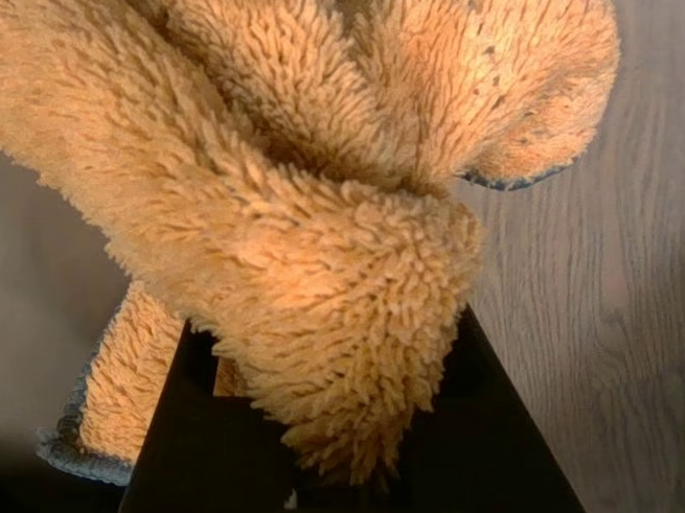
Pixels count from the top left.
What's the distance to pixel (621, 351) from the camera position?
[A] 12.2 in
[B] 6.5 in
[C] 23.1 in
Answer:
[C]
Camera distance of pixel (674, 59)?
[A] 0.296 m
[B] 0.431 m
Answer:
[B]
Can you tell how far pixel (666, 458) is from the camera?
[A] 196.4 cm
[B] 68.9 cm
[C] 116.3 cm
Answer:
[B]
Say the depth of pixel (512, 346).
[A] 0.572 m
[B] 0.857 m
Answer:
[A]
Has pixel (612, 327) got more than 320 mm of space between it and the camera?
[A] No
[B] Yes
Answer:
[B]
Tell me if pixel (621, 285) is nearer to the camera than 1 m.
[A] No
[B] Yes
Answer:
[B]
